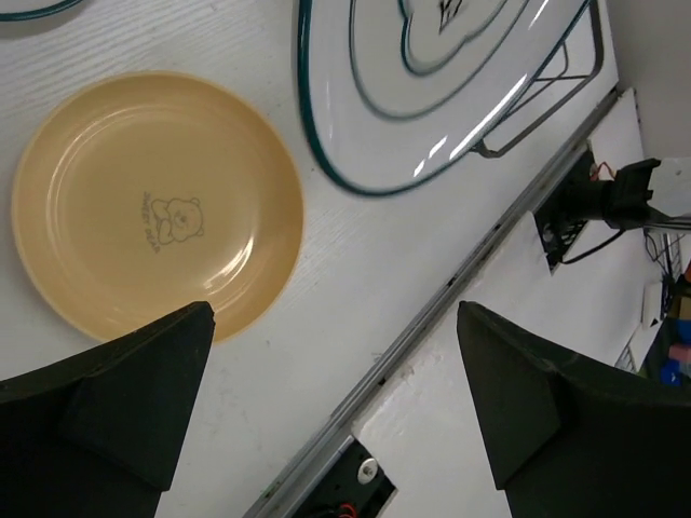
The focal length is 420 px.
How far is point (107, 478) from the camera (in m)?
0.088
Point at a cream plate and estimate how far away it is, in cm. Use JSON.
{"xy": [406, 81], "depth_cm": 44.2}
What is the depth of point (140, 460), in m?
0.101
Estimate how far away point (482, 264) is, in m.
0.568
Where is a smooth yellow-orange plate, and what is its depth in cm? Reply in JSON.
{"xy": [157, 199], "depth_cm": 30.5}
